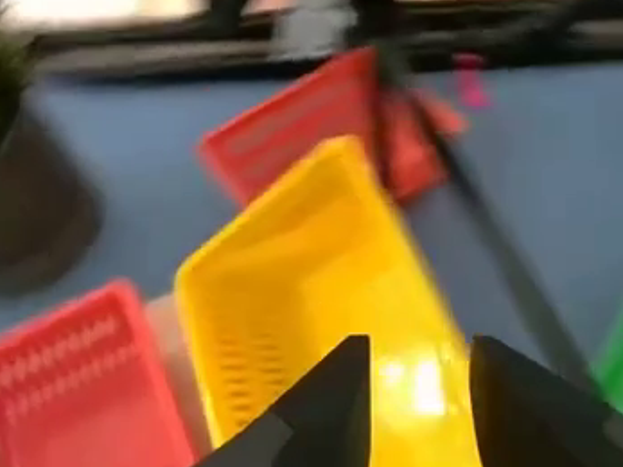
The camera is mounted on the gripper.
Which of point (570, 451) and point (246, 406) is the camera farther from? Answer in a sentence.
Of point (570, 451) and point (246, 406), the camera is farther from point (246, 406).

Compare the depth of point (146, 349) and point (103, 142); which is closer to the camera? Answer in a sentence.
Between point (146, 349) and point (103, 142), the one more in the foreground is point (146, 349).

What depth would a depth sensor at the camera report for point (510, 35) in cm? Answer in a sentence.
The distance between the lens and point (510, 35) is 47.5 centimeters.

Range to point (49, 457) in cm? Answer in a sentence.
Looking through the camera, point (49, 457) is about 32.4 centimeters away.

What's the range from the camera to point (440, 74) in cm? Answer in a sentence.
The range from the camera to point (440, 74) is 49.0 centimeters.

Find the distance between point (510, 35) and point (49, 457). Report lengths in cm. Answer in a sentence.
A straight line from point (510, 35) to point (49, 457) would be 44.6 centimeters long.

